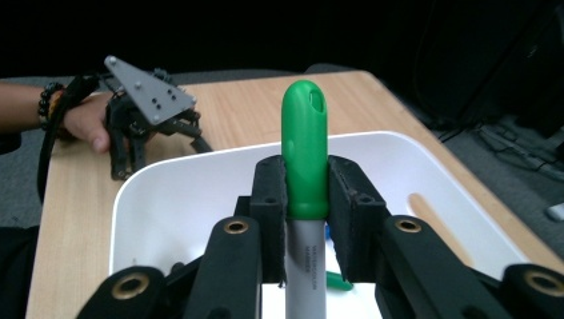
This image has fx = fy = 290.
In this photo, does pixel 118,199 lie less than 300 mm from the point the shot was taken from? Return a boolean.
true
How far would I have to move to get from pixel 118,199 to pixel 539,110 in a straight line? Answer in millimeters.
2302
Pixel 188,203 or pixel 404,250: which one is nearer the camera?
pixel 404,250
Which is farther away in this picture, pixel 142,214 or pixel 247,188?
pixel 247,188
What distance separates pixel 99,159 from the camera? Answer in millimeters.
380
